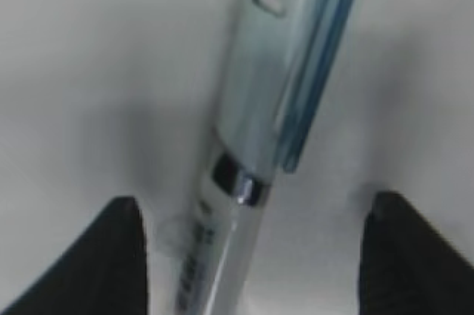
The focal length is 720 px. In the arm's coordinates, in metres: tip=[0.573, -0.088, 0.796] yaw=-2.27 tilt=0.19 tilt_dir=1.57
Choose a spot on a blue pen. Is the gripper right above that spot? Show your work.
Blue pen: pixel (267, 93)
Where the gripper would land: (248, 216)
Error right in the picture ≈ 0.003 m
Error up in the picture ≈ 0.025 m
Picture right, in the arm's axes = (cos(yaw), sin(yaw)) = (cos(-2.27), sin(-2.27)) = (-0.644, -0.765)
Picture up, in the arm's axes = (-sin(yaw), cos(yaw)) = (0.765, -0.644)
Move = error right × picture right + error up × picture up = 0.003 × (-0.644, -0.765) + 0.025 × (0.765, -0.644) = (0.017, -0.018) m
Target = tip + move = (0.573, -0.088) + (0.017, -0.018) = (0.590, -0.106) m
Distance to move = √(0.017² + (-0.018)²) = 0.025 m
Lined up (within 0.02 m)? 0.025 ≥ 0.02, so no
